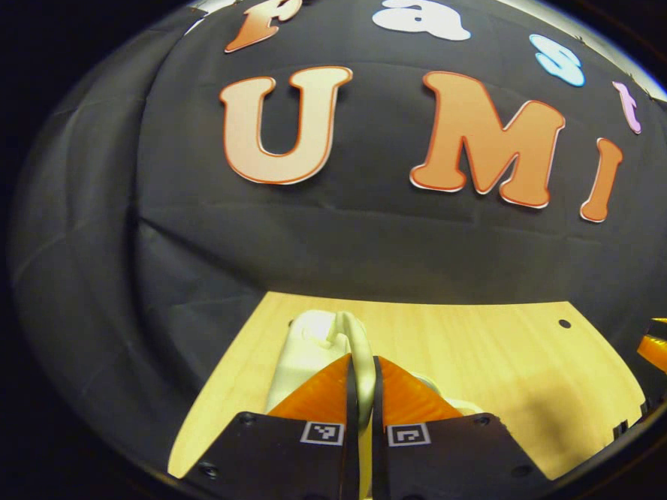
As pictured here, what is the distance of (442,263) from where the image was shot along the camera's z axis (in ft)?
1.967

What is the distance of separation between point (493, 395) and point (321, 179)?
2.282ft

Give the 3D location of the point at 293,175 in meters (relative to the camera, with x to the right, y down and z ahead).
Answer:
(-0.098, -0.198, 0.537)

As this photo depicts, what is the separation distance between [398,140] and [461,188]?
192 millimetres

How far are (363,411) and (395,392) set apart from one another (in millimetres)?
19

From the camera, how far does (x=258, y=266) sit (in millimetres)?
713

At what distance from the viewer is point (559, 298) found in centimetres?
58.3

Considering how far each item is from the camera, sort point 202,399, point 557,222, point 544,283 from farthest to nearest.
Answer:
point 544,283 > point 557,222 > point 202,399

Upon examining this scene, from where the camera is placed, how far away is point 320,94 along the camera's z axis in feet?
1.381

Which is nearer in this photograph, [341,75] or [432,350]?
[341,75]

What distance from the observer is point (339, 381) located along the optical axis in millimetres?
105

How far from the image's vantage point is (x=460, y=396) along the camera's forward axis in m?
0.376

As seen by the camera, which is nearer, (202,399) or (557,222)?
(202,399)

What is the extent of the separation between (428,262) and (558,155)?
50.8cm

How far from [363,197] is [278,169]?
8.60 inches

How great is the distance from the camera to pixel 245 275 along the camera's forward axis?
0.747 meters

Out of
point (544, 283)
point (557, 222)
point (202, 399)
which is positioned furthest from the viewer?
point (544, 283)

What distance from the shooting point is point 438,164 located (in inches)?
18.07

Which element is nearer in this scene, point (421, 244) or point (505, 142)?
point (505, 142)

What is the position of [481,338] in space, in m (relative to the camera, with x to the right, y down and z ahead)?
(0.408, 0.287, 0.537)

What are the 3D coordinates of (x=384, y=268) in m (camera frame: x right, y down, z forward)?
(0.140, 0.057, 0.643)

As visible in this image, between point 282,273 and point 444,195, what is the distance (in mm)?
513

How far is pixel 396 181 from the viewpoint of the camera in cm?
50.4
